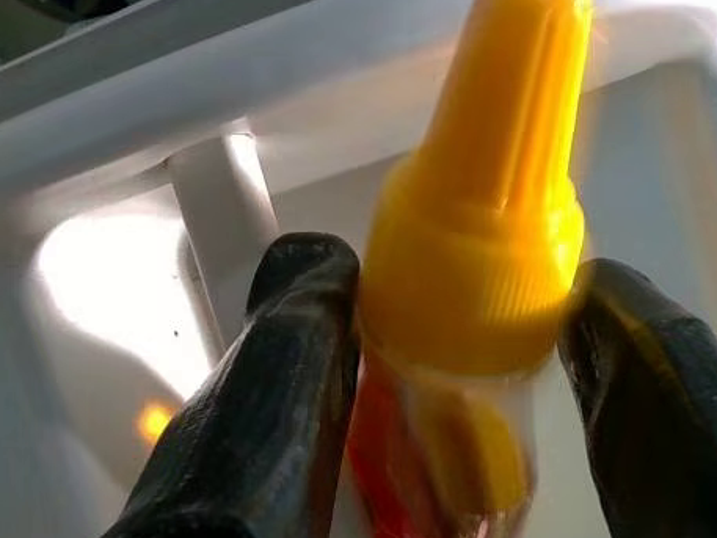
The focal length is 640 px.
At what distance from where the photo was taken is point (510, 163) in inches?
2.77

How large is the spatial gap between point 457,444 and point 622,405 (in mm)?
31

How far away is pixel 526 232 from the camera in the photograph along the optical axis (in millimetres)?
73

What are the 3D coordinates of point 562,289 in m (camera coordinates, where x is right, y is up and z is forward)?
(0.027, -0.003, 0.080)

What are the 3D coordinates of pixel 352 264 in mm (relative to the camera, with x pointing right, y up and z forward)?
(-1, 1, 94)

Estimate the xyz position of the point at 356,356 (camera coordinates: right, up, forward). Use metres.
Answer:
(0.000, -0.013, 0.091)

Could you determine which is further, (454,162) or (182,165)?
(182,165)

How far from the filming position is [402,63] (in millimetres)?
83

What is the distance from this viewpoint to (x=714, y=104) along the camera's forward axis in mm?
127

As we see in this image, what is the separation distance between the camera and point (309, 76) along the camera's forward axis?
86mm

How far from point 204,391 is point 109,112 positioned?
5.3 centimetres

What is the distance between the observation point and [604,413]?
2.96 inches

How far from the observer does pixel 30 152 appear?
10.4 cm

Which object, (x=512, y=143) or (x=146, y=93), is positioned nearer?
(x=512, y=143)

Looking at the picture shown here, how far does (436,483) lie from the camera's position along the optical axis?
0.102 meters

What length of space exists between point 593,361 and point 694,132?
77mm

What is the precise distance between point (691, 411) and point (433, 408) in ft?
0.129

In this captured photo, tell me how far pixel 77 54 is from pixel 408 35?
0.122m

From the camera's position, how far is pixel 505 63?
67 mm

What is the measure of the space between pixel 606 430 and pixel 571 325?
0.016 m
